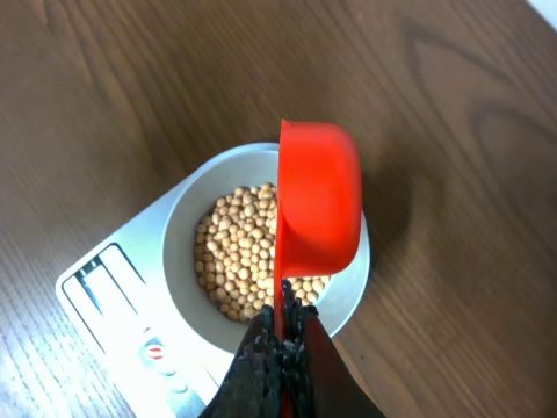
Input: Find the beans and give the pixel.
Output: (237,261)
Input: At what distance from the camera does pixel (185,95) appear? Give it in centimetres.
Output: 31.7 cm
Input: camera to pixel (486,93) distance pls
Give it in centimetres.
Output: 32.2 cm
